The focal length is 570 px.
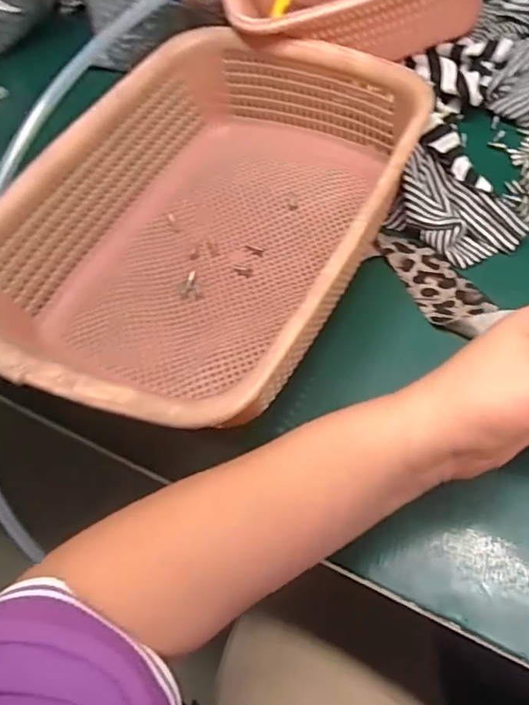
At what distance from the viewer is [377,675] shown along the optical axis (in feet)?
1.569

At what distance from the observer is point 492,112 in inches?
16.87

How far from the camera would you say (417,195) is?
15.16 inches

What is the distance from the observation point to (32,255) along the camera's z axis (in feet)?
1.335

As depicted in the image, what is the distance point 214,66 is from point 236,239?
0.135m

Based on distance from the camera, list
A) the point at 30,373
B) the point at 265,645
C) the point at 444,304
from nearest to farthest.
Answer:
1. the point at 30,373
2. the point at 444,304
3. the point at 265,645

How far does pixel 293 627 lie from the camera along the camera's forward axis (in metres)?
0.504

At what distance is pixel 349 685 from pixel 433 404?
1.183 ft

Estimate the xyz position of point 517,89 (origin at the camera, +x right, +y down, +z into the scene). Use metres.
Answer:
(0.203, -0.211, 0.415)

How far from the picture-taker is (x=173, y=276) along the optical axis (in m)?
0.422

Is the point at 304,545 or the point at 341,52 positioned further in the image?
the point at 341,52

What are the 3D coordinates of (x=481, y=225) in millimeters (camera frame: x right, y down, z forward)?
(154, -90, 374)

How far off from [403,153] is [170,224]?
0.188m

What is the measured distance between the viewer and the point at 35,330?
1.347ft

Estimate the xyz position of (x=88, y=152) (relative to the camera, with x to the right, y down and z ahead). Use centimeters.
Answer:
(-11.2, -13.7, 42.1)

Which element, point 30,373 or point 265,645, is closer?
point 30,373

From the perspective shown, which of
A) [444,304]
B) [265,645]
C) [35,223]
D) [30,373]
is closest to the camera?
[30,373]

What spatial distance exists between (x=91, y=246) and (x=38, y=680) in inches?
11.10

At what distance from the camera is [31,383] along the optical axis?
1.009 ft

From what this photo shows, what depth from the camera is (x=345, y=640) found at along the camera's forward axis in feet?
1.606

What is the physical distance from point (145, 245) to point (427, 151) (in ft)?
0.713

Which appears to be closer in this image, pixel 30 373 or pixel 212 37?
pixel 30 373

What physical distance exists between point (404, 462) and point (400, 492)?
0.021 metres
